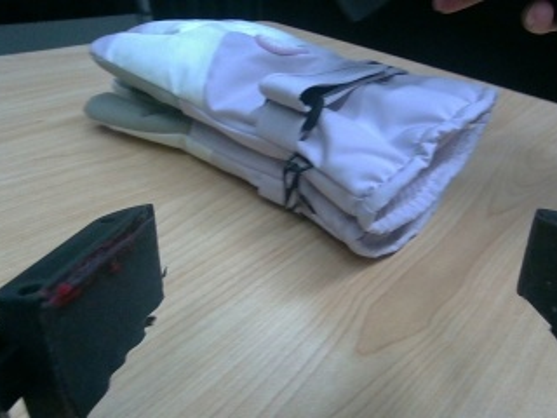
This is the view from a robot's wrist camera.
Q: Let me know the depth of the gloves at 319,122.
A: Around 165 millimetres
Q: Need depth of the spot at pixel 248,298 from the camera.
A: Around 162 millimetres
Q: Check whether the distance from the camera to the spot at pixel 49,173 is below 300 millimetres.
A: Yes
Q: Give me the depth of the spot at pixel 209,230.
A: Around 197 millimetres
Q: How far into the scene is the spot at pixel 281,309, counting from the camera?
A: Around 158 millimetres
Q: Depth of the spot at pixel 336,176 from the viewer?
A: Around 153 millimetres
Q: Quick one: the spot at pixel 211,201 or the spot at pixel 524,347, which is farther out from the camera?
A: The spot at pixel 211,201
